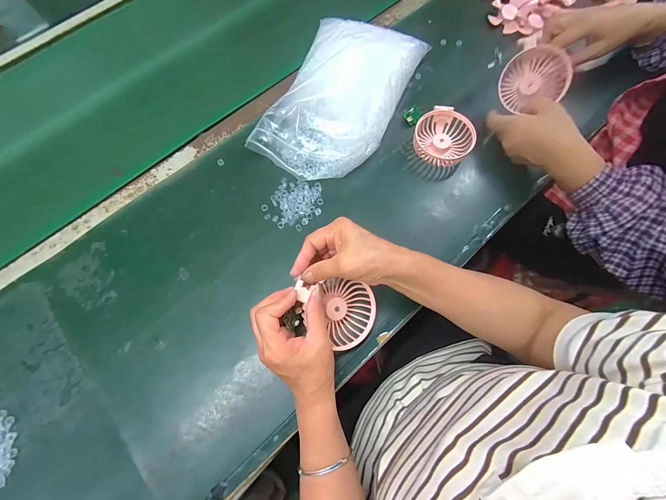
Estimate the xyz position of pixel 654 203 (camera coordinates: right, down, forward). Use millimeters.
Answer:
(371, -54, 331)

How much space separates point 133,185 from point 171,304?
212 millimetres

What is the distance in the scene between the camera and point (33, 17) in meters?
0.709

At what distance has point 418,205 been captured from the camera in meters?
0.431

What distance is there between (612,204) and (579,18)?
13.13 inches

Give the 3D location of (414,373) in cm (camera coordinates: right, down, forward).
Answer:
(11.7, 17.5, 40.9)

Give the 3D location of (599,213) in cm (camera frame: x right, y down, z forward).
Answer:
(33.9, -4.7, 36.5)

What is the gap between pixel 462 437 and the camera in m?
0.240

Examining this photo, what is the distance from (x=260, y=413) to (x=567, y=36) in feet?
2.440

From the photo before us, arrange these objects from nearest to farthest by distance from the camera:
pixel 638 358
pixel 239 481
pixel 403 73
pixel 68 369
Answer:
pixel 638 358
pixel 239 481
pixel 68 369
pixel 403 73

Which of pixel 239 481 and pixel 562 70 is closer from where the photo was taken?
pixel 239 481

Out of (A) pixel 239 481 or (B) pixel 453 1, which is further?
(B) pixel 453 1

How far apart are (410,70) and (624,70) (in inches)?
16.57

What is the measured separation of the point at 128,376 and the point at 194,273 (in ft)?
0.474

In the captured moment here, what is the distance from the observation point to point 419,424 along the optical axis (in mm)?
306

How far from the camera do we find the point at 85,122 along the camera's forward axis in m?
0.562

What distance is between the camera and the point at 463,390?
29.0 cm

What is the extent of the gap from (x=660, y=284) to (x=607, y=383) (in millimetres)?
270

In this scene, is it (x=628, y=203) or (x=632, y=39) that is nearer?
(x=628, y=203)

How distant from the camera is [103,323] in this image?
0.377m

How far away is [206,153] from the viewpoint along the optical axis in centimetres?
46.7

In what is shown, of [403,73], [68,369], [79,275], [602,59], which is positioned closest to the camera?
[68,369]

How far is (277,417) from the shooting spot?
1.112ft
